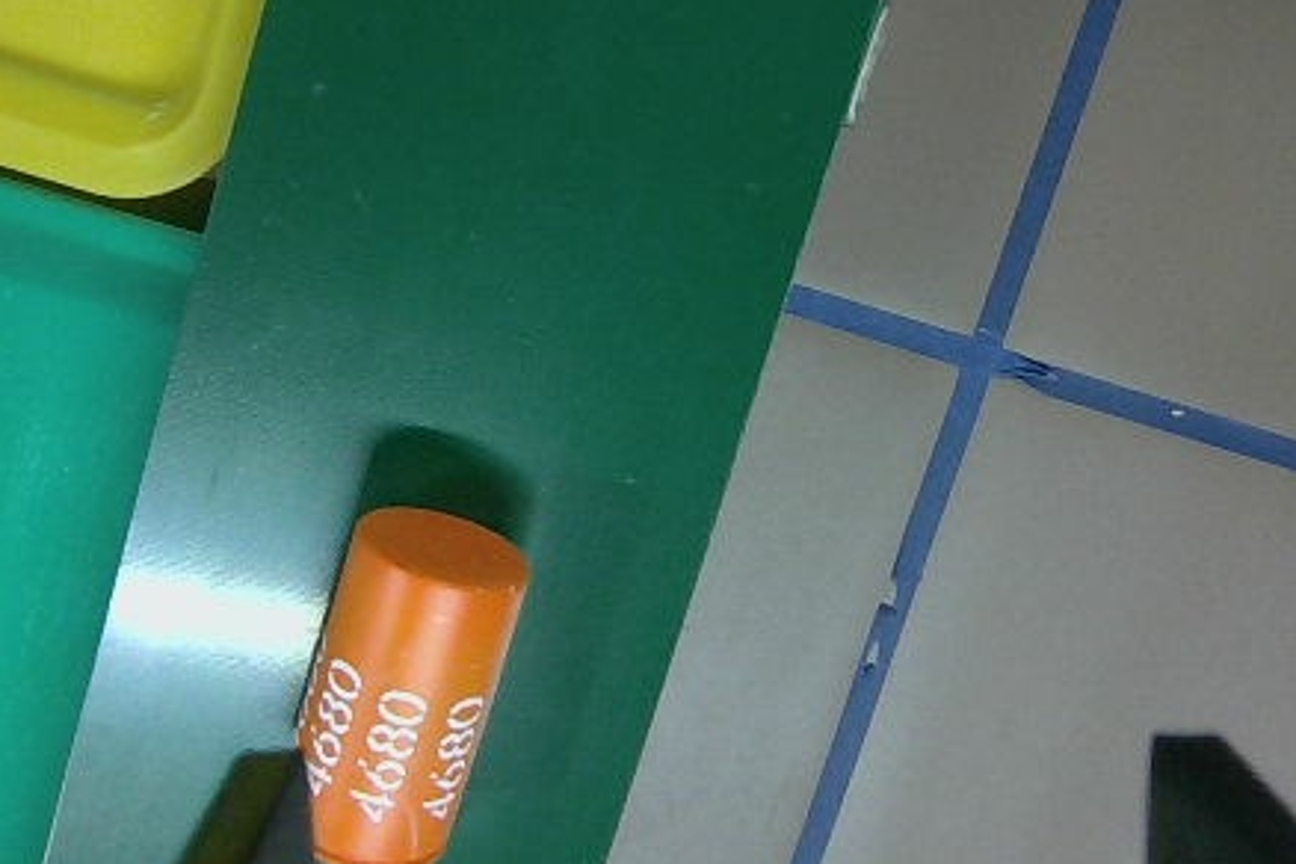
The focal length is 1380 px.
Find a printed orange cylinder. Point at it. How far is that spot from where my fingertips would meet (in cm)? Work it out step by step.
Where the fingertips would meet: pixel (719, 773), depth ≈ 16.0 cm
Printed orange cylinder: pixel (418, 631), depth ≈ 33.6 cm
Ahead = object depth − fingertip depth = 33.6 − 16.0 = 17.6 cm
Right of the fingertips ≈ -6.0 cm
Down from the fingertips ≈ 2.9 cm
Straight-line distance = √(ahead² + right² + down²) = √(17.6² + (-6.0)² + 2.9²) = 18.8 cm
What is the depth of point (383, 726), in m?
0.34
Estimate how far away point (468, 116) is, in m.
0.35
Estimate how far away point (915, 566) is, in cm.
45.1
